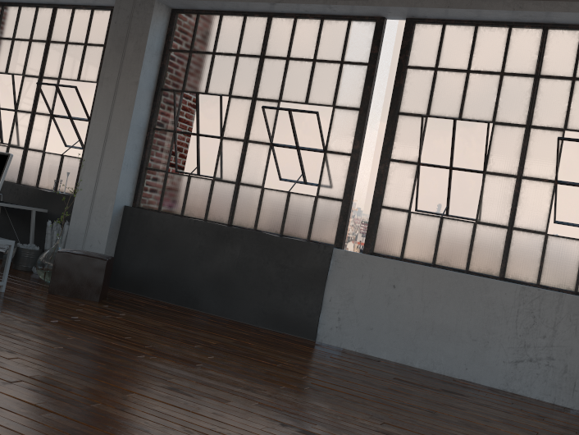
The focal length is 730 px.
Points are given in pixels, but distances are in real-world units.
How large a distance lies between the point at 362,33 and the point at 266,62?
1089mm

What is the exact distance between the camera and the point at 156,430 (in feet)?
10.6

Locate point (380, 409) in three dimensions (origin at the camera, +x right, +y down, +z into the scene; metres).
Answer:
(0.56, 1.18, 4.49)

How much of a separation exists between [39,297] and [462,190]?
3.85m

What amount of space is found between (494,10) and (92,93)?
3518 centimetres

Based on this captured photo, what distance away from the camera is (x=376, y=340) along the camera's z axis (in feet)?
21.6

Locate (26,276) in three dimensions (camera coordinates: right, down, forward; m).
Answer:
(-2.72, 0.60, 7.59)

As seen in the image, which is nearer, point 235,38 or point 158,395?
point 158,395

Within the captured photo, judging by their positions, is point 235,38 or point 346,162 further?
point 235,38

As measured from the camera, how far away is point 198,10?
7978mm

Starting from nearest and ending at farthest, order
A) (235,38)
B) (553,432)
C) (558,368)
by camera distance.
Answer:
1. (553,432)
2. (558,368)
3. (235,38)

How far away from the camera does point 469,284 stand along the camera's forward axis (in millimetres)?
6246

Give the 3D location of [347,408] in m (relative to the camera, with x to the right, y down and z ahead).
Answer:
(0.34, 1.13, 4.35)

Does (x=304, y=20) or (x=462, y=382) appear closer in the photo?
(x=462, y=382)

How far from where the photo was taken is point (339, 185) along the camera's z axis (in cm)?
704

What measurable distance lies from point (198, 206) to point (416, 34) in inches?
112

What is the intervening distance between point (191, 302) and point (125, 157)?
1746 millimetres

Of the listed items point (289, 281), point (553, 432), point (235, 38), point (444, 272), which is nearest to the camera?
point (553, 432)

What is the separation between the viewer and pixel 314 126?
700 centimetres

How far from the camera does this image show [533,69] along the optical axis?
6321 mm

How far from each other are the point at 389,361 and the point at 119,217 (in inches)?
133

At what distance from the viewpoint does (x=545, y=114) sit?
624 cm

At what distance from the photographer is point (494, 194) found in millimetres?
6368
